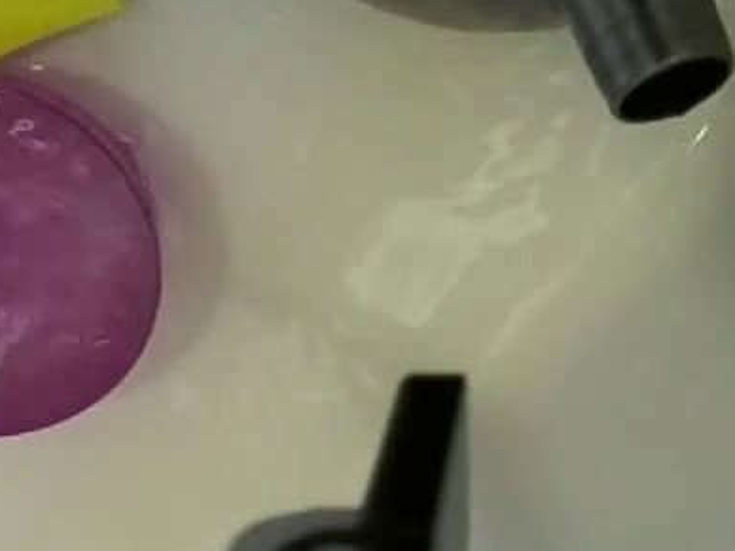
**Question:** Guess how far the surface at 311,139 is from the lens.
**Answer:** Approximately 47.8 cm

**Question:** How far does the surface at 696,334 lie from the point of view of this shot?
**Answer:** Approximately 44.7 cm

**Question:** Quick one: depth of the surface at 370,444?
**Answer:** Approximately 52.1 cm

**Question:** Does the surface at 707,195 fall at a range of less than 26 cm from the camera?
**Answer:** No

